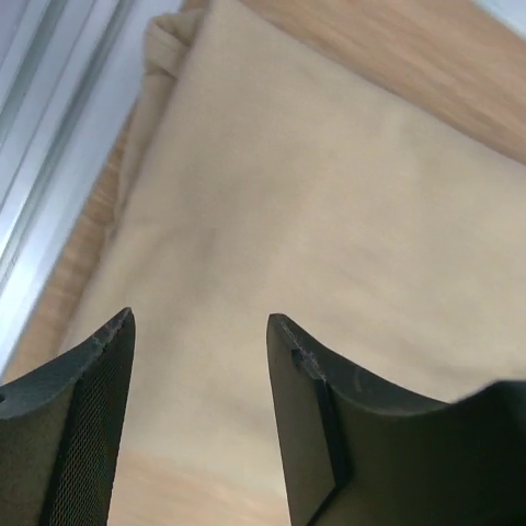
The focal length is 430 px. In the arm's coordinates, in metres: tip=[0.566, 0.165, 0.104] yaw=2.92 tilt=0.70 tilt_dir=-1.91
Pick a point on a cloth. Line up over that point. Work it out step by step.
Cloth: pixel (292, 191)
Going straight down, the gripper lands at: (190, 272)
Error right in the picture ≈ 0.053 m
Error up in the picture ≈ 0.043 m
Picture right, in the arm's axes = (cos(yaw), sin(yaw)) = (cos(2.92), sin(2.92)) = (-0.976, 0.220)
Picture up, in the arm's axes = (-sin(yaw), cos(yaw)) = (-0.220, -0.976)
Move = error right × picture right + error up × picture up = 0.053 × (-0.976, 0.220) + 0.043 × (-0.220, -0.976) = (-0.061, -0.030) m
New position = tip + move = (0.566, 0.165) + (-0.061, -0.030) = (0.505, 0.135) m
Distance to move = √((-0.061)² + (-0.030)²) = 0.068 m
Already lined up (within 0.02 m)? 0.068 ≥ 0.02, so no
